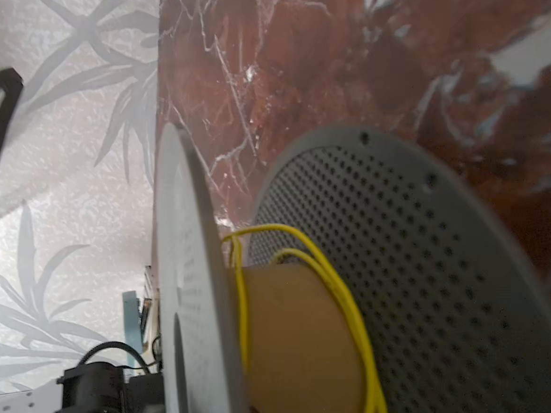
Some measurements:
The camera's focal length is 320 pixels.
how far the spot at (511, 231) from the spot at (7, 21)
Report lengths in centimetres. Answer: 68.6 centimetres
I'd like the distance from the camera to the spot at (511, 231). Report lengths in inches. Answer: 4.3 inches
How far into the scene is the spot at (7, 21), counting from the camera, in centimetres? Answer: 46.5 centimetres
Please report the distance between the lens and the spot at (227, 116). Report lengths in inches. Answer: 11.1 inches
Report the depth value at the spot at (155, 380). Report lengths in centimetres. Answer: 39.9 centimetres
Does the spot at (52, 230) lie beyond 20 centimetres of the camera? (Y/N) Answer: Y
